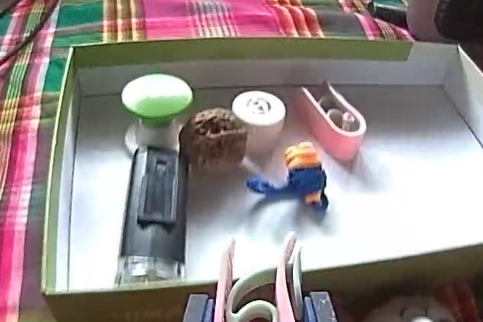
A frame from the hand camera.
1. Which side of the green-capped knob do I nudge, right or left, so it ends up closer to the middle of the image?
left
2. Filling the blank in 'the pink clip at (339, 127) is to the ___ of the walnut', which word makes it false, right or left?
left
3. With the least rotation, the arm should get the pink clip off the edge of the image. Should the camera yaw left or right?
left
